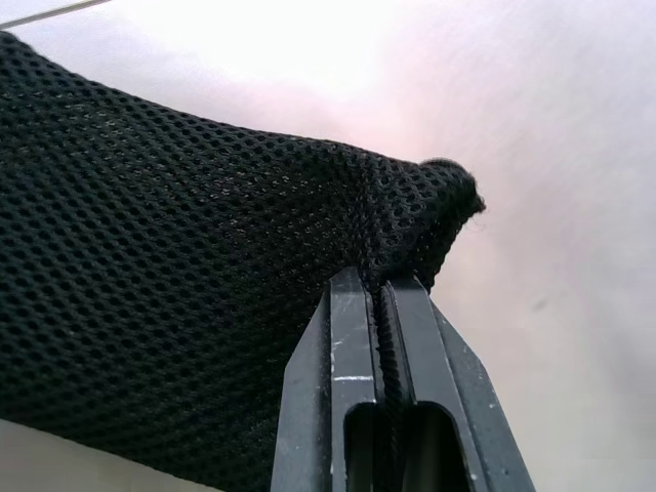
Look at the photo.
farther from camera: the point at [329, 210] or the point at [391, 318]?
the point at [329, 210]

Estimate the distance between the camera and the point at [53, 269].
about 9.4 cm

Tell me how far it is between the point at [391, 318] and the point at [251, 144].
about 6.5 cm

